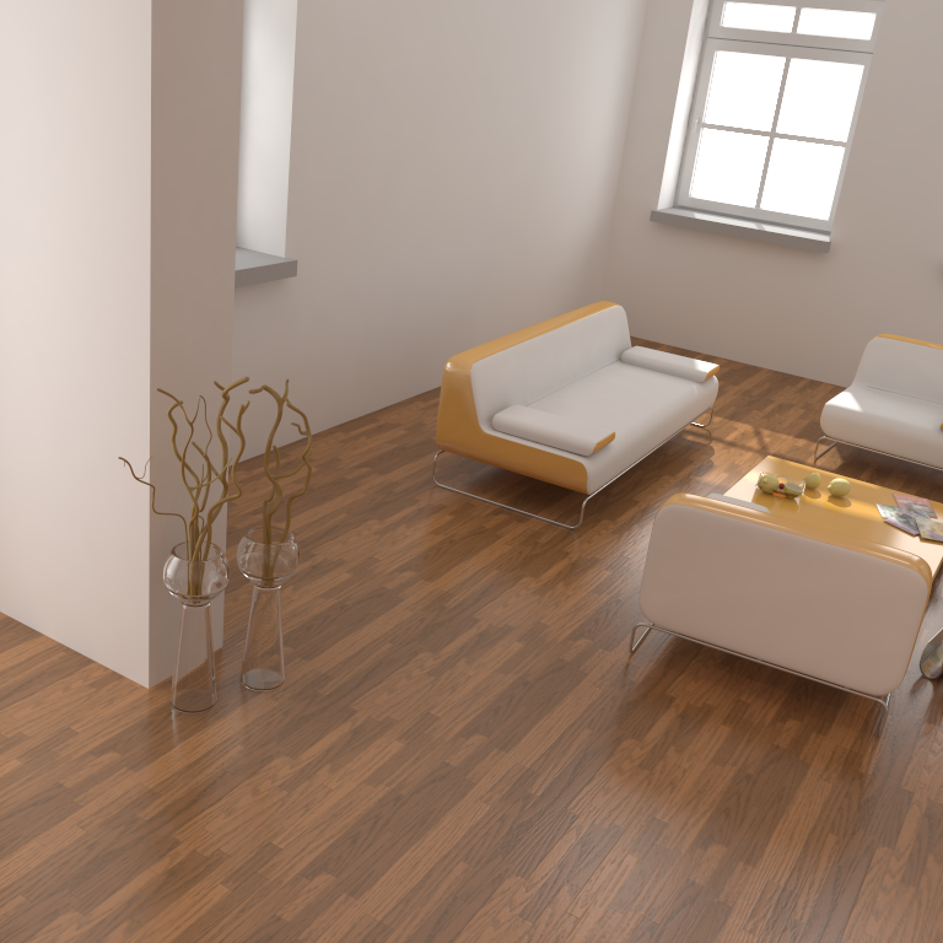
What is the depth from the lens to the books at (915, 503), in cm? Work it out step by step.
Edge pixels: (893, 493), (937, 517)
True size across the view ≈ 24.8 cm
Size in pixels = √((937 − 893)² + (517 − 493)²) = 50 px
Focal length ≈ 1090 px
Depth = focal length × true size / size in pixels = 1090 × 24.8 / 50 = 540.6 cm
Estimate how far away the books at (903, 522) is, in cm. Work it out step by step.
Edge pixels: (883, 517), (919, 533)
True size across the view ≈ 18.8 cm
Size in pixels = √((919 − 883)² + (533 − 517)²) = 39 px
Depth = focal length × true size / size in pixels = 1090 × 18.8 / 39 = 525.4 cm
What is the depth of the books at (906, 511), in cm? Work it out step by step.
Edge pixels: (880, 513), (931, 508)
True size across the view ≈ 25.0 cm
Size in pixels = √((931 − 880)² + (513 − 508)²) = 51 px
Depth = focal length × true size / size in pixels = 1090 × 25.0 / 51 = 534.3 cm
